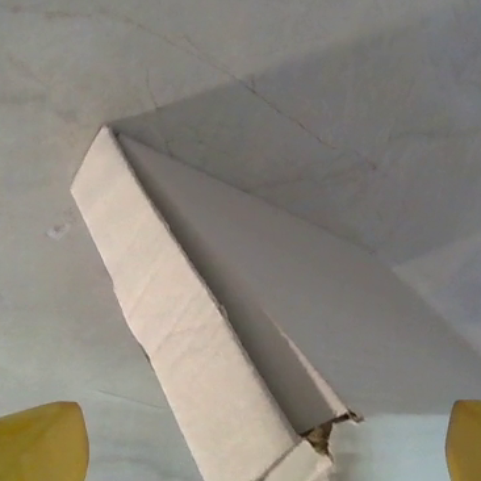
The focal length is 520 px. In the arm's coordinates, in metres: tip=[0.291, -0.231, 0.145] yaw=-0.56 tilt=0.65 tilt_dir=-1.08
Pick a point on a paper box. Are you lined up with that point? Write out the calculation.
Paper box: at (312, 379)
Spot straight below the gripper: (53, 122)
Error right in the image ≈ 0.016 m
Error up in the image ≈ -0.008 m
Image right, in the arm's axes = (cos(yaw), sin(yaw)) = (cos(-0.56), sin(-0.56)) = (0.847, -0.531)
Image up, in the arm's axes = (-sin(yaw), cos(yaw)) = (0.531, 0.847)
Move = error right * image right + error up * image up = 0.016 * (0.847, -0.531) + (-0.008) * (0.531, 0.847) = (0.009, -0.015) m
Goal = tip + move = (0.291, -0.231) + (0.009, -0.015) = (0.300, -0.246) m
Distance to move = sqrt(0.009^2 + (-0.015)^2) = 0.017 m
Lined up (within 0.02 m)? 0.017 < 0.02, so yes
